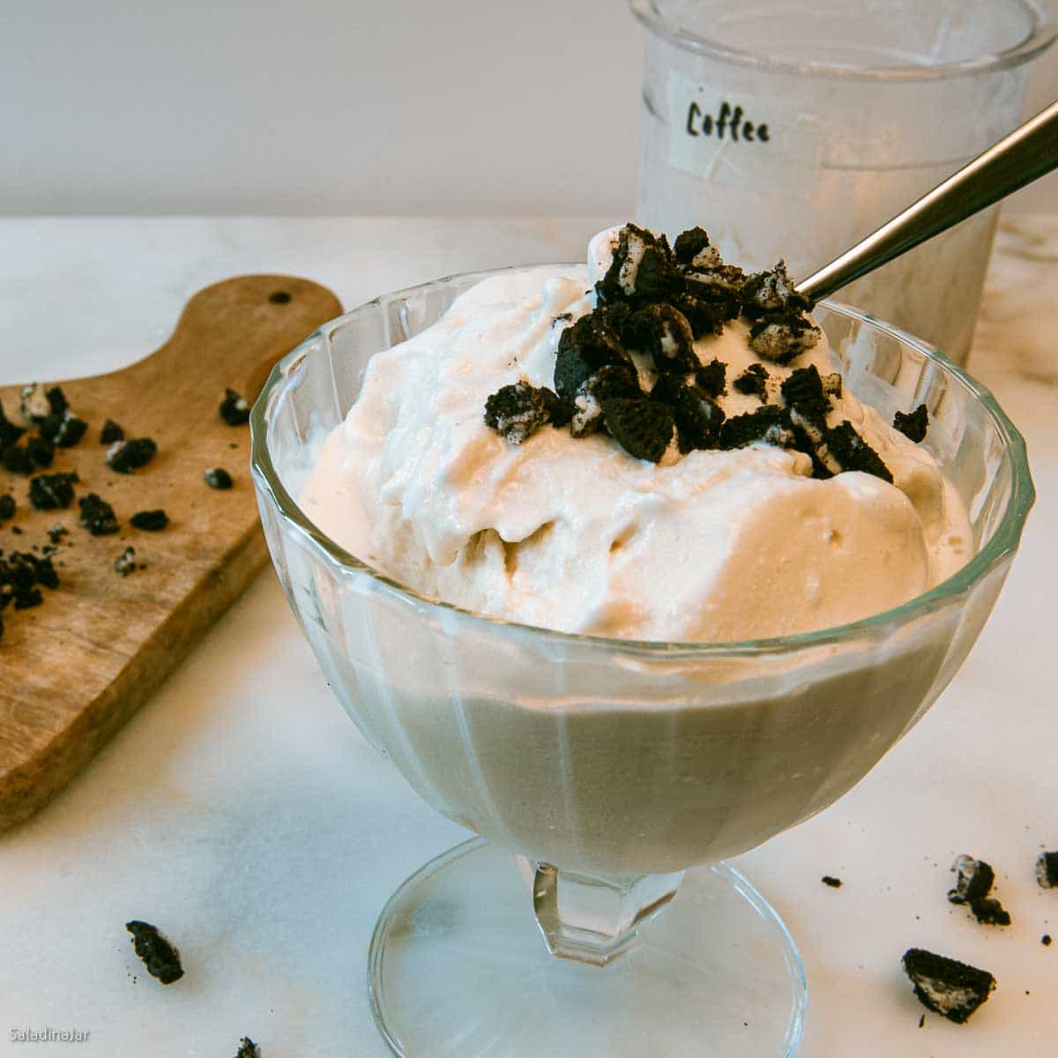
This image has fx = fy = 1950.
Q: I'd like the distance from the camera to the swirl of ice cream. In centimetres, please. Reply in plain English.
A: Approximately 23.4 centimetres.
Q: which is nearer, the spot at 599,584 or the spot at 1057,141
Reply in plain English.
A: The spot at 599,584, it seems.
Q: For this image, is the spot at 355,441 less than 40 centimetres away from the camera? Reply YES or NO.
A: YES.
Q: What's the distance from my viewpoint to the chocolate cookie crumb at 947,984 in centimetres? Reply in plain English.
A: Around 27.8 centimetres.
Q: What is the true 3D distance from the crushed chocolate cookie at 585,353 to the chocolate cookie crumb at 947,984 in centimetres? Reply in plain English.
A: Somewhere around 10.7 centimetres.
